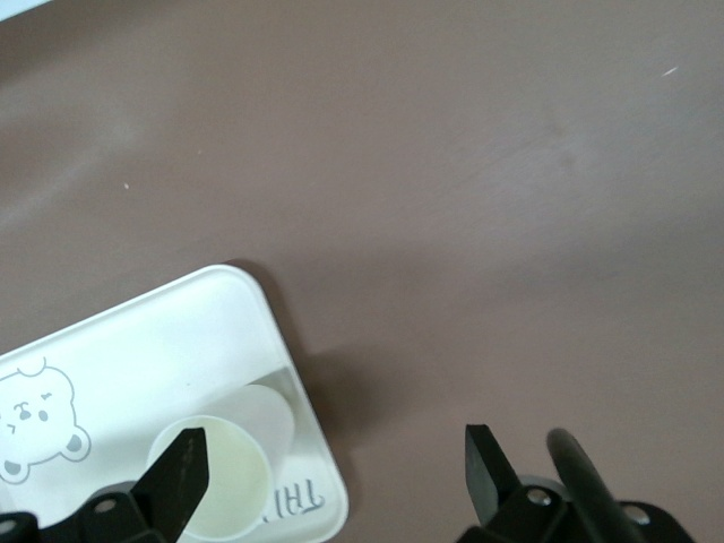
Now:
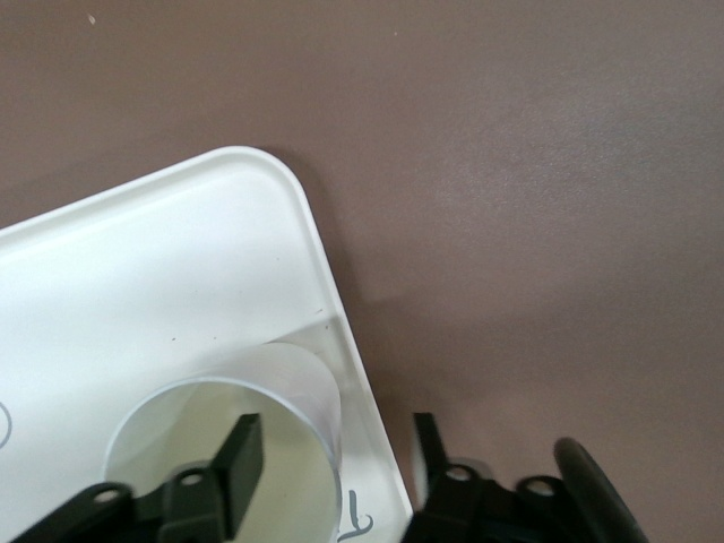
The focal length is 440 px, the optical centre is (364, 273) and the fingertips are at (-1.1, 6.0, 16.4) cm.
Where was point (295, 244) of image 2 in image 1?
[259, 322]
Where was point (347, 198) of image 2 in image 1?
[291, 290]
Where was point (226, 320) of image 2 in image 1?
[220, 372]
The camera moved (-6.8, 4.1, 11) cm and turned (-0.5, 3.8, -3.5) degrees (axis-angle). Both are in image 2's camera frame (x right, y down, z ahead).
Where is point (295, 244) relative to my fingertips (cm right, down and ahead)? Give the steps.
In image 1: (259, 322)
Lens distortion: small
With the camera's turn undone = (259, 322) rotated by (0.5, -3.8, 3.5) degrees = (225, 311)
Parallax in x = 225 - 295 = -70 px
Pixels from centre = 225 - 364 = -139 px
Depth = (focal length × move right - pixels from centre × move ahead) / parallax = (440 × (-6.8) - (-139) × 11) / (-70) = (-2992 - (-1529)) / (-70) = -1463 / (-70) = 20.9 cm
Right of the camera = (x - centre x) × depth / focal length = (295 - 364) × 20.9 / 440 = -3.3 cm
Down from the camera = (y - centre y) × depth / focal length = (244 - 273) × 20.9 / 440 = -1.4 cm
Offset = (right, down, depth) - fingertips = (-3.3, -1.4, 20.9) - (-1.1, 6.0, 16.4) = (-2.2, -7.4, 4.5) cm
If I closed now, would that point be between the fingertips? no
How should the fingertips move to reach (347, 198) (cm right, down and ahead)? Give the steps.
In image 1: (291, 290)
Lens distortion: small
With the camera's turn undone = (291, 290) rotated by (0.5, -3.8, 3.5) degrees = (260, 281)
Parallax in x = 260 - 347 = -87 px
Pixels from centre = 260 - 364 = -104 px
Depth = (focal length × move right - pixels from centre × move ahead) / parallax = (440 × (-6.8) - (-104) × 11) / (-87) = (-2992 - (-1144)) / (-87) = -1848 / (-87) = 21.2 cm
Right of the camera = (x - centre x) × depth / focal length = (347 - 364) × 21.2 / 440 = -0.8 cm
Down from the camera = (y - centre y) × depth / focal length = (198 - 273) × 21.2 / 440 = -3.6 cm
Offset = (right, down, depth) - fingertips = (-0.8, -3.6, 21.2) - (-1.1, 6.0, 16.4) = (0.3, -9.6, 4.8) cm
If I closed now, would that point be between the fingertips? no
